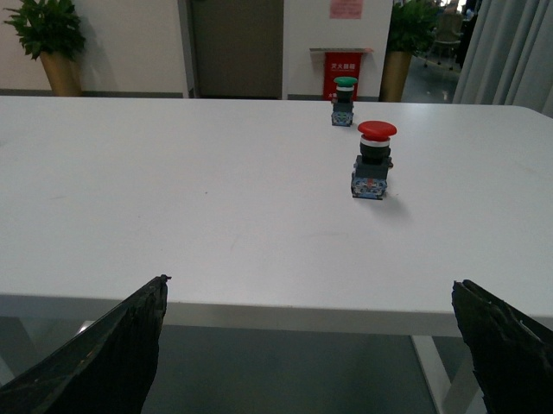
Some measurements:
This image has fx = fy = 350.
The spot at pixel (149,338) and the spot at pixel (534,241): how much farther off is the second one? Use centimeters. Roughly is fine. Tell me briefly.
=> 22 cm farther.
How much farther into the scene does the spot at pixel (410,297) lie than the spot at pixel (521,397)? Use centimeters. Roughly is fine. Answer in a sentence.
=> It's 17 cm deeper.
What's the camera depth reading for the spot at pixel (520,56)? Use centimeters. Roughly is fine. Tell me briefly.
=> Depth: 128 cm.
If I drew a straight line from the spot at pixel (521,397) to the spot at pixel (143,185), how long would it be? Use centimeters. Roughly is fine. Tell me briefly.
=> About 39 cm.
How far is it from the spot at pixel (410,297) over to the spot at pixel (536,151)? Use centimeters. Roughly is fine. Tell me briefly.
=> Roughly 40 cm.
How much distance separates the camera from the spot at pixel (143,185)? Use centimeters. Roughly is fine. Answer in a sentence.
=> It's roughly 40 cm from the lens.
What's the camera's distance to the spot at pixel (536,151)? Use centimeters. Roughly is fine. Tell me briefly.
=> Roughly 50 cm from the viewpoint.
